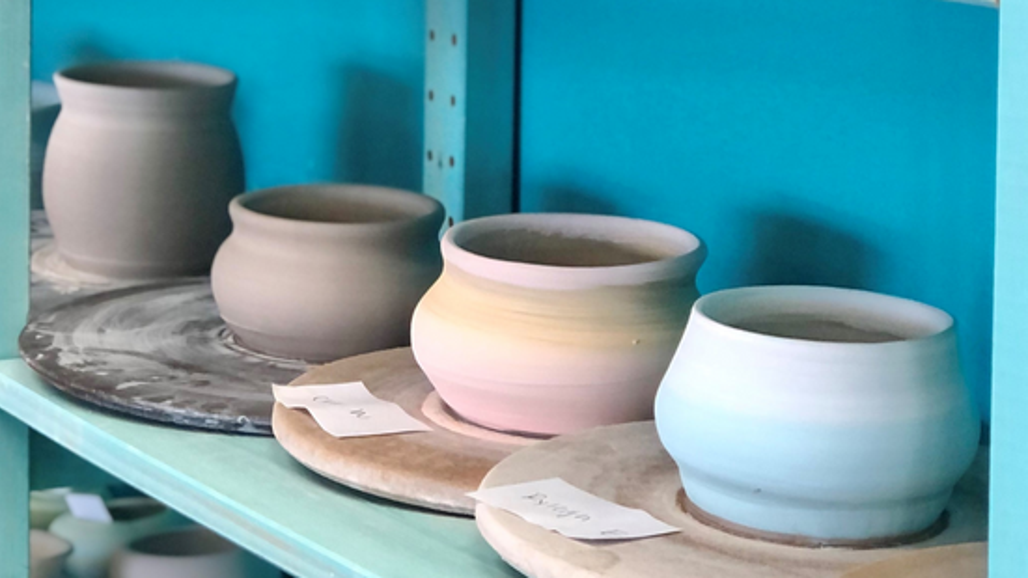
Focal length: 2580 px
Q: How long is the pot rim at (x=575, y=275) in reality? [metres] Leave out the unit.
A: 0.14
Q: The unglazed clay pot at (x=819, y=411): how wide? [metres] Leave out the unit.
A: 0.15
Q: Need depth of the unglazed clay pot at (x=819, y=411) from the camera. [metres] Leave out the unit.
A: 1.19
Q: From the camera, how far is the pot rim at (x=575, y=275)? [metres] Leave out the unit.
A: 1.35
